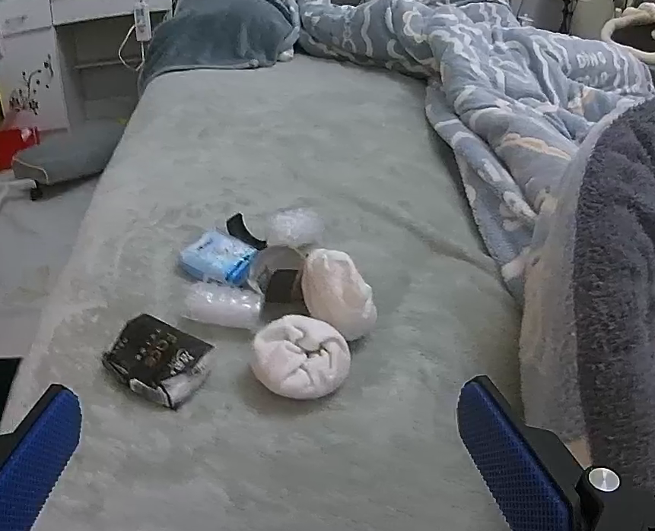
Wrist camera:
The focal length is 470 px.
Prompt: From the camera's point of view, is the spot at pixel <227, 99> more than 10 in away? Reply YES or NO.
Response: YES.

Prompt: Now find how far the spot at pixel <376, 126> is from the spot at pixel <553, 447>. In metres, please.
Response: ~0.740 m.

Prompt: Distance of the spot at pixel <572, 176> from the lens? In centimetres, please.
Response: ~29.8 cm.

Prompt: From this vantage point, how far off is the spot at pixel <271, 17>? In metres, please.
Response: ~1.145 m.

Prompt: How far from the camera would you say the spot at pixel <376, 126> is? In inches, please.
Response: ~30.3 in.

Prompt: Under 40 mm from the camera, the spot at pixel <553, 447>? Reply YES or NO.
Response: NO.

